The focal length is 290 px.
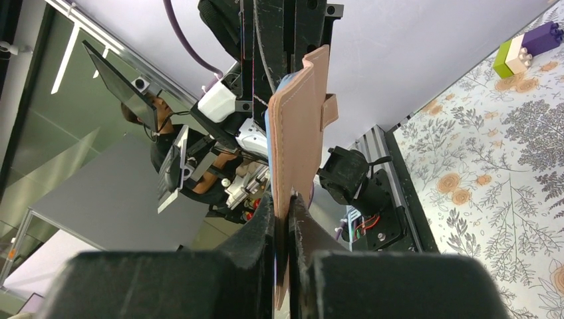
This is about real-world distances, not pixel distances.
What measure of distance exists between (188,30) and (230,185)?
912mm

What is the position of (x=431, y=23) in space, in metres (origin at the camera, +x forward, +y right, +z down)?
(0.652, 0.337, -0.319)

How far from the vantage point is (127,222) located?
2034 millimetres

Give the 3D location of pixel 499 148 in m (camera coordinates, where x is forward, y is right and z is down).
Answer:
(0.432, 0.325, -0.022)

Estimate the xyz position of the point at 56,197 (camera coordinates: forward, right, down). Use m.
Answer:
(1.896, -1.525, 0.229)

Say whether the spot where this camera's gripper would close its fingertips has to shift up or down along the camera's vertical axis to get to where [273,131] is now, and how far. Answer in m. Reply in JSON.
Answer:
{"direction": "up", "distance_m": 0.029}

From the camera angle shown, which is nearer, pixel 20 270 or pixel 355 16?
pixel 355 16

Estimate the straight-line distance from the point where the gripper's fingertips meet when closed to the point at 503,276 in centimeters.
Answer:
32.3

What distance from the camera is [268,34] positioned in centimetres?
20.6

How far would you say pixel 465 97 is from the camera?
0.570m

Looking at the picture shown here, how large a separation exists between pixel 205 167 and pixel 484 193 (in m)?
0.753

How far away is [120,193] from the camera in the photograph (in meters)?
2.110

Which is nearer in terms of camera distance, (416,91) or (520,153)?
(520,153)

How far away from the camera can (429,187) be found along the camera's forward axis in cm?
49.7

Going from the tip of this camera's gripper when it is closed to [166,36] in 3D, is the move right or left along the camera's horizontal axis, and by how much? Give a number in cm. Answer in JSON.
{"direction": "left", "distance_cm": 30.8}

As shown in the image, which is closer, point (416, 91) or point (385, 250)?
point (385, 250)

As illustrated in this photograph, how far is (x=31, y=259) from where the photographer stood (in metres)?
2.312

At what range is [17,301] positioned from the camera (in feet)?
7.525

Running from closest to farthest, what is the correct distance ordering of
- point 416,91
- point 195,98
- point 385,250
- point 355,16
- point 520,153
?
1. point 520,153
2. point 385,250
3. point 355,16
4. point 416,91
5. point 195,98

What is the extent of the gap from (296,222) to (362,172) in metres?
0.429

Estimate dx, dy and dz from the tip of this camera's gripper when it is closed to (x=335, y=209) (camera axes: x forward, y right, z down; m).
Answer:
(0.549, 0.124, 0.094)

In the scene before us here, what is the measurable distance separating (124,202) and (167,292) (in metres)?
2.379

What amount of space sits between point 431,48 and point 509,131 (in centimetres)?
33.3

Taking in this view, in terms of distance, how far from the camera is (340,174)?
500mm

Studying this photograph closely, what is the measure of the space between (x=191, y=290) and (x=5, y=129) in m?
3.939

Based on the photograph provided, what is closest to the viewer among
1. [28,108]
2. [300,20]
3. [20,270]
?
[300,20]

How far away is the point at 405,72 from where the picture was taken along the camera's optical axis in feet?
2.359
